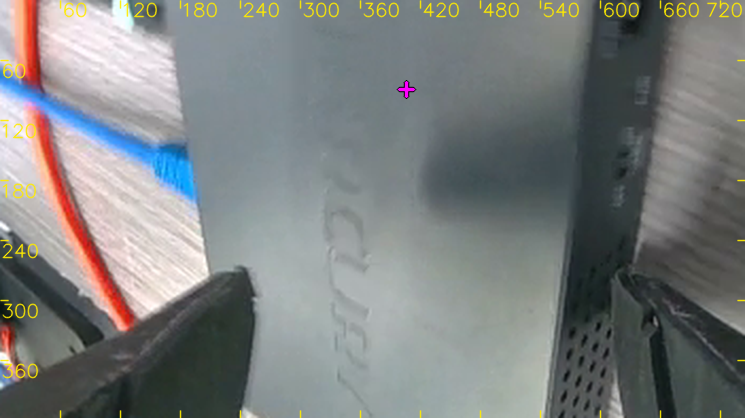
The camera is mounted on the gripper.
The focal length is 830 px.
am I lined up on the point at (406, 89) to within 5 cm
Yes

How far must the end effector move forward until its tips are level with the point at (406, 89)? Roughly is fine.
2 cm

